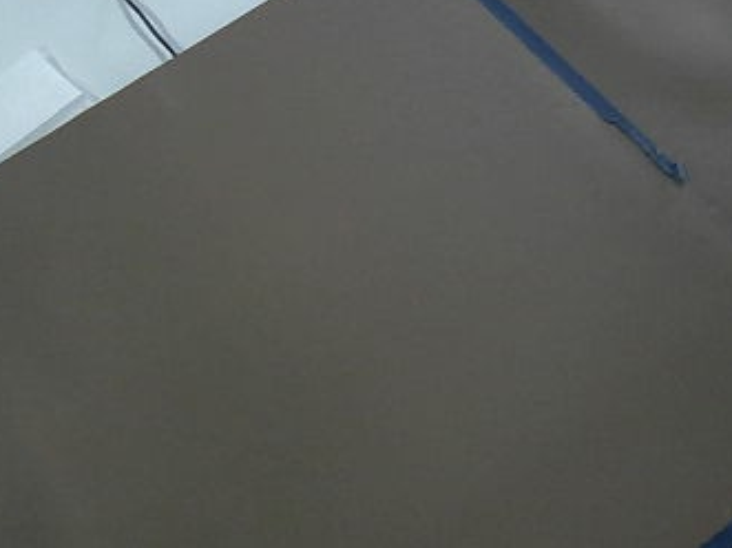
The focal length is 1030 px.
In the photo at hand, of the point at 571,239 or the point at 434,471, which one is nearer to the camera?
the point at 434,471

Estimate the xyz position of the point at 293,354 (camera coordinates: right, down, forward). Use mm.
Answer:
(-37, 41, 522)

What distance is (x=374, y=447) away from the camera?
0.50m

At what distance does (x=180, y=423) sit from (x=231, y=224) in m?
0.11

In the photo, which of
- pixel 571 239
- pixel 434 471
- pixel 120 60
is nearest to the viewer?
pixel 434 471

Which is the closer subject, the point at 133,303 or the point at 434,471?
the point at 434,471

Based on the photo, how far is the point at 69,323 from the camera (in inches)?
21.57

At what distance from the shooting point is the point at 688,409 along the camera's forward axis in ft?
1.58

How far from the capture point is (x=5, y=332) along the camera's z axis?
551mm

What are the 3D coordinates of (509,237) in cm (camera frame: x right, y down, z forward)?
(7.4, -1.9, 53.1)

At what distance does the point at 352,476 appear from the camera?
493 millimetres

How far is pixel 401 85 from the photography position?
57.9 centimetres

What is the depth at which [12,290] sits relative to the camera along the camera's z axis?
0.56 metres

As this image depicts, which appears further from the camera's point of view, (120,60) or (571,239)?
(120,60)

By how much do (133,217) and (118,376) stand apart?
92mm

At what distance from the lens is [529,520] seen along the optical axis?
0.47m

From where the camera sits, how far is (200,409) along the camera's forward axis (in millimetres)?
517

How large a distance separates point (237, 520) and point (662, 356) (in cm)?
21.7

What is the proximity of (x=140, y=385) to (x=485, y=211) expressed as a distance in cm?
19.9

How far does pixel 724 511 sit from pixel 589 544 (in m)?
0.06

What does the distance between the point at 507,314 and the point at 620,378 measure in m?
0.06

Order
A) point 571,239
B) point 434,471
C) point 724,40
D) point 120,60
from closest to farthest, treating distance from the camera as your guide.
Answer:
point 434,471
point 571,239
point 724,40
point 120,60

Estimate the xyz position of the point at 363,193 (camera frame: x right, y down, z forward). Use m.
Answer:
(-0.001, -0.044, 0.554)
